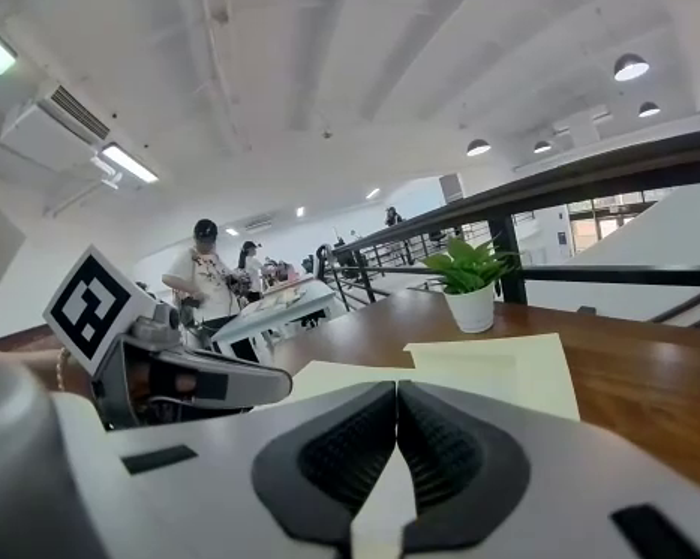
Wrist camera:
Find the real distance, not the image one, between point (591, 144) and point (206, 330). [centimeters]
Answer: 701.9
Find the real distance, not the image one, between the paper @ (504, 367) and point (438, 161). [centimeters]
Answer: 540.6
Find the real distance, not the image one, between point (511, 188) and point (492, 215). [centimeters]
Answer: 9.7
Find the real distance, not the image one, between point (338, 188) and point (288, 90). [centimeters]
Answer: 197.3
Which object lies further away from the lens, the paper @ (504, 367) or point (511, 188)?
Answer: point (511, 188)
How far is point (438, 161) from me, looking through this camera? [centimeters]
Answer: 450.8
